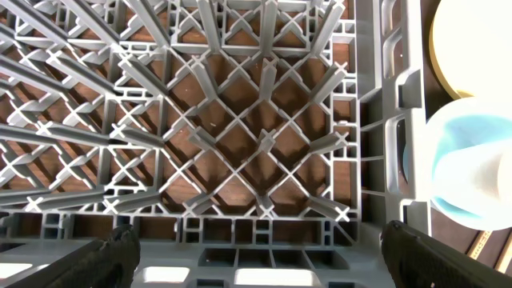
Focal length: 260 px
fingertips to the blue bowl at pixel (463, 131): 10.2 in
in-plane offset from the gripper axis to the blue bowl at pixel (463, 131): 7.9 in to the right, 1.1 in down
